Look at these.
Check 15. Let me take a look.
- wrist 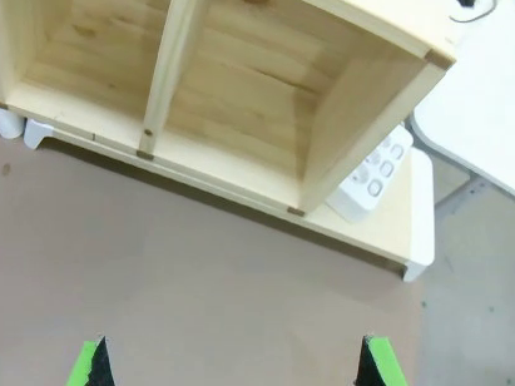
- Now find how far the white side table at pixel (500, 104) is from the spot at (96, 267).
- 995 mm
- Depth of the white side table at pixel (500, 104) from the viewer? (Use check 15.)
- 1011 mm
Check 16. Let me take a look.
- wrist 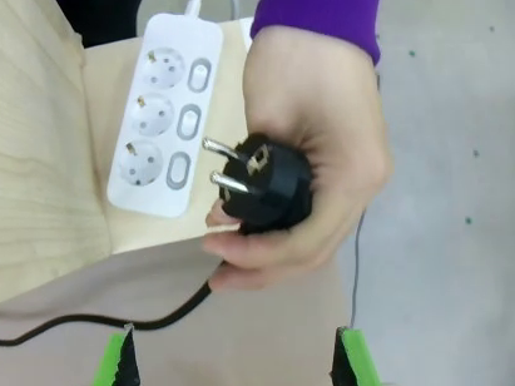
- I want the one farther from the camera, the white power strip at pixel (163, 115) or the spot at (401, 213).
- the spot at (401, 213)
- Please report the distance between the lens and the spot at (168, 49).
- 380 mm
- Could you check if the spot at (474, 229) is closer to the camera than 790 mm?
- no
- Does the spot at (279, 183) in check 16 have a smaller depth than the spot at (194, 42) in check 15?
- yes
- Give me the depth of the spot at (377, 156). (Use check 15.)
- 597 mm
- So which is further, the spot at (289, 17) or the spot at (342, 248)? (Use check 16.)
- the spot at (342, 248)
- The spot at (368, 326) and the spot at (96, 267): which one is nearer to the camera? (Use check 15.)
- the spot at (96, 267)
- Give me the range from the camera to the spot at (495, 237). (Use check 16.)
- 1504 mm
